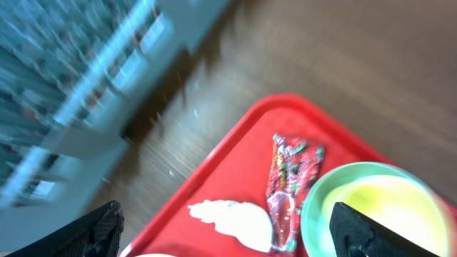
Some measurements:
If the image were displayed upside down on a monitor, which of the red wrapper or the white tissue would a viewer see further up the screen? the white tissue
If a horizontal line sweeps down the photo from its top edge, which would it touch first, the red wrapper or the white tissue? the red wrapper
